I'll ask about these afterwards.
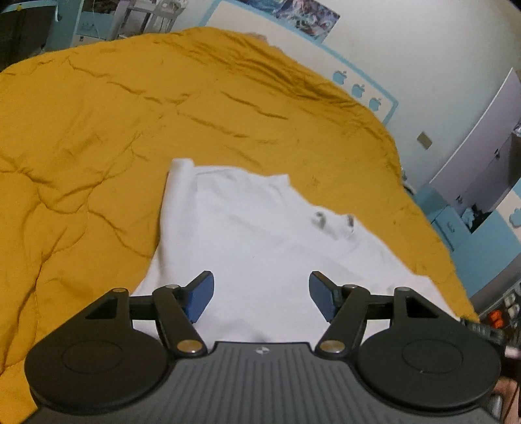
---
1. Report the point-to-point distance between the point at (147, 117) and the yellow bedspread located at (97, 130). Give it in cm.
11.9 cm
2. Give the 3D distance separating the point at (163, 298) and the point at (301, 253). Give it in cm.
27.5 cm
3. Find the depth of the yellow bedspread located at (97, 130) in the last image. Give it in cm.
28.2 cm
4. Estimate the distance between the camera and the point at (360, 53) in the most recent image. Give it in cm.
141.4 cm
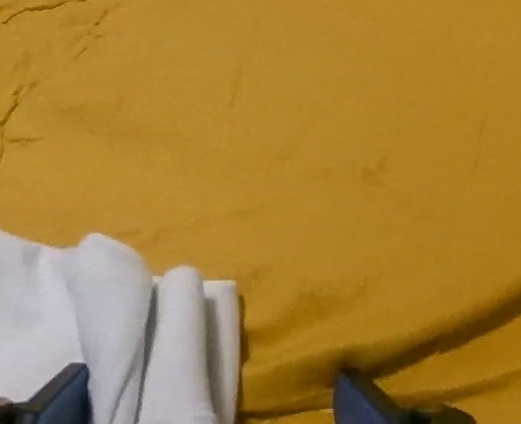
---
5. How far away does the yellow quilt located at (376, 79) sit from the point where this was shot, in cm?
23.0 cm
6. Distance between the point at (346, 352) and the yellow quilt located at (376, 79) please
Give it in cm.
12.5 cm
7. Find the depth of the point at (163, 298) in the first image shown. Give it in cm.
8.4 cm
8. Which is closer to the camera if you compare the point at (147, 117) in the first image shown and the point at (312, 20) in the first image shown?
the point at (147, 117) in the first image shown
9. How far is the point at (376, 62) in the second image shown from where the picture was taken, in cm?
23.8 cm
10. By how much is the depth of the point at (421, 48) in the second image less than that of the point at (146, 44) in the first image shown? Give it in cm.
48.4 cm
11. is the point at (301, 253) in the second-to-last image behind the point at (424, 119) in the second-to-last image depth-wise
no
